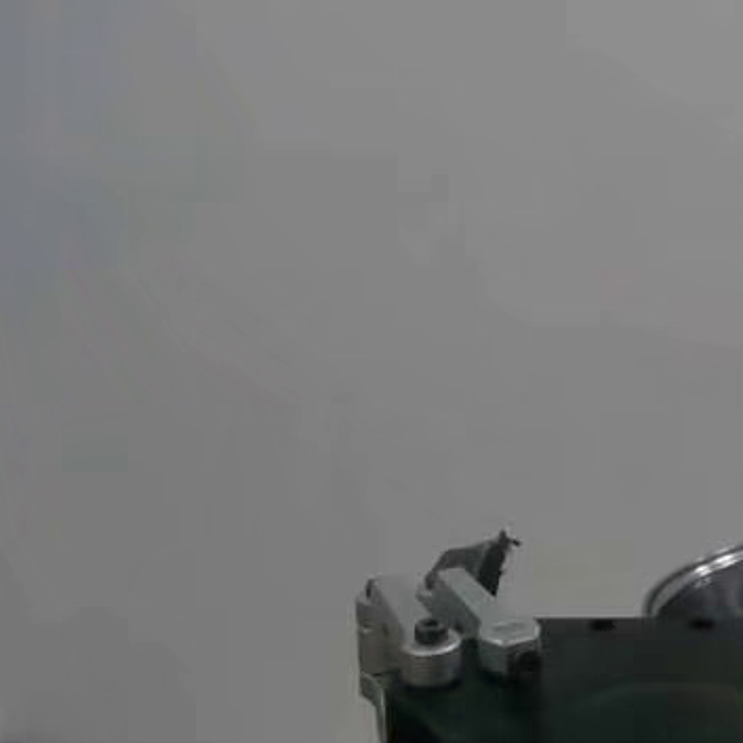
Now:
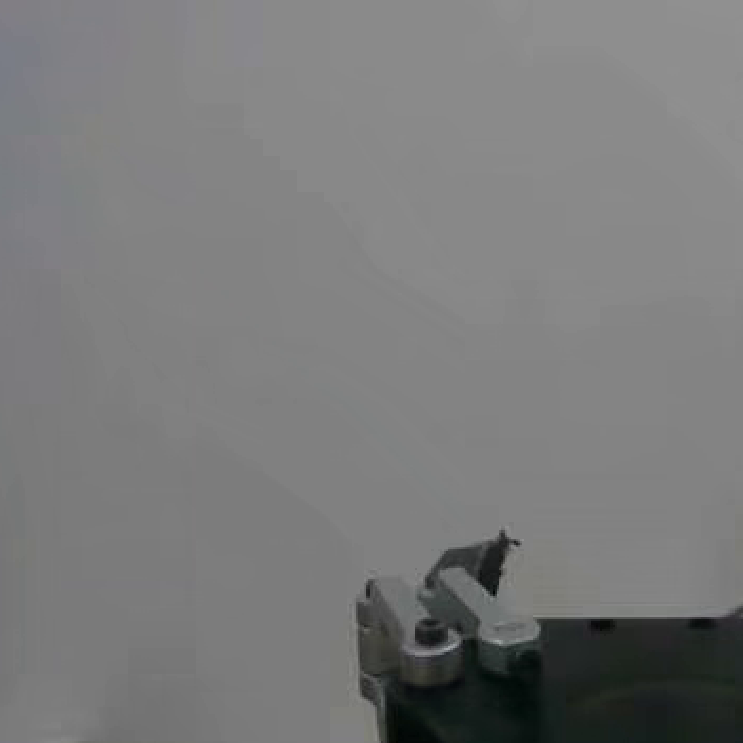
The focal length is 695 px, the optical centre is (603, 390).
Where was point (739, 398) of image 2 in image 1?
[682, 366]
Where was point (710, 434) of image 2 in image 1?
[653, 402]
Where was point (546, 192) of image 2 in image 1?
[485, 158]
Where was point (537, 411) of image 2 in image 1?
[480, 381]
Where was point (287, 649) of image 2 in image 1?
[224, 628]
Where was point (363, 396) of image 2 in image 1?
[298, 368]
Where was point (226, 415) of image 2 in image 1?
[152, 389]
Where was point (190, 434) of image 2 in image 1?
[114, 409]
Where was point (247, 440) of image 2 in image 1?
[176, 415]
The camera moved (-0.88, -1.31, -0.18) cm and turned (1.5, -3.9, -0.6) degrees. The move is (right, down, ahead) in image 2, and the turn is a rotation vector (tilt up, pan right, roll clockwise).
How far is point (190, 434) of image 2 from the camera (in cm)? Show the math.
Same point in image 1: (114, 409)
Lens distortion: small
Without the rotation = (114, 409) rotated by (-1.5, 3.9, 0.6) degrees = (181, 421)
Disparity in y = 421 - 434 = -13 px
Pixels from centre = 421 - 390 = 31 px
Depth = (focal length * move down - pixels from centre * move ahead) / disparity = (695 * (-1.31) - 31 * (-0.18)) / (-13) = (-910.45 - (-5.58)) / (-13) = -904.87 / (-13) = 69.6 cm
